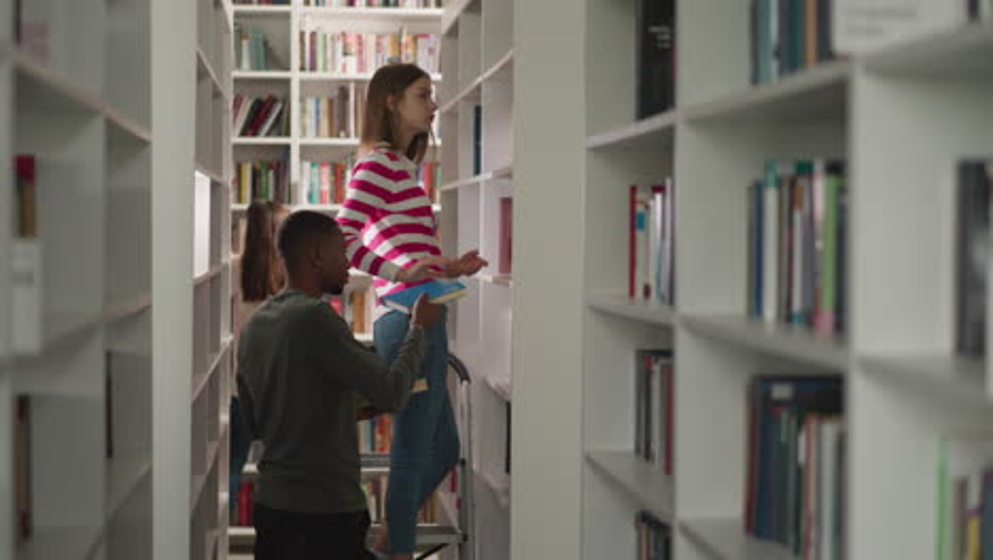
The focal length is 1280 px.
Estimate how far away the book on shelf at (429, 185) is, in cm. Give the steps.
Edges: (434, 161), (432, 202)
Physical size ≈ 19.8 cm
Size in pixels = sqrt((434 - 432)^2 + (202 - 161)^2) = 41 px
Distance = focal length * physical size / size in pixels = 1280 * 19.8 / 41 = 618.1 cm
